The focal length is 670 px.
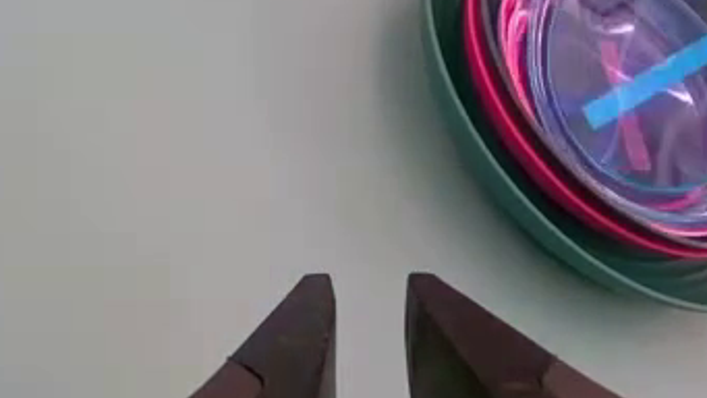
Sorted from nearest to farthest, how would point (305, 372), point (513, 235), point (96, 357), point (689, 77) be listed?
point (305, 372) < point (96, 357) < point (513, 235) < point (689, 77)

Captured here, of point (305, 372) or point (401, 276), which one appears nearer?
point (305, 372)

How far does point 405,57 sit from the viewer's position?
1.135 feet

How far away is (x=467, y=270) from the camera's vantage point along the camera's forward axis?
0.31 metres

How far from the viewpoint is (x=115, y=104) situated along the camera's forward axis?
10.59 inches

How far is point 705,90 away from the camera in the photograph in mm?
364

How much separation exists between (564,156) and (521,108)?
0.03 metres

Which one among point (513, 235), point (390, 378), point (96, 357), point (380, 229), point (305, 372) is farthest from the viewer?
point (513, 235)

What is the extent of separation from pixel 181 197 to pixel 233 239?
26mm

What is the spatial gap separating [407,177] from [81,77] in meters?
0.15

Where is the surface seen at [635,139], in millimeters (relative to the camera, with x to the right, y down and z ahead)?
(135, -28, 336)

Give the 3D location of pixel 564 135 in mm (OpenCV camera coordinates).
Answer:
(95, -29, 315)

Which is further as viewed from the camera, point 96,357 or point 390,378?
point 390,378

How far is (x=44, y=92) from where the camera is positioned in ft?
0.85

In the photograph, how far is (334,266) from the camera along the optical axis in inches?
11.03

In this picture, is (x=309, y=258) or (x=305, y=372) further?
(x=309, y=258)

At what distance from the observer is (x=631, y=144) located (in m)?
0.34

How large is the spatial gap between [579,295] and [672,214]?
55 mm

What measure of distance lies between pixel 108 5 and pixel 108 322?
0.464 ft

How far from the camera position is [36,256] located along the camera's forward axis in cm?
23.2

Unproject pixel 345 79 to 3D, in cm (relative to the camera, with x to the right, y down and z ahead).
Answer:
(-0.5, -5.7, 32.4)

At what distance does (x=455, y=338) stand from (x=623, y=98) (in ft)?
0.97

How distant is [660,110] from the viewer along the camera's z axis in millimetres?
349
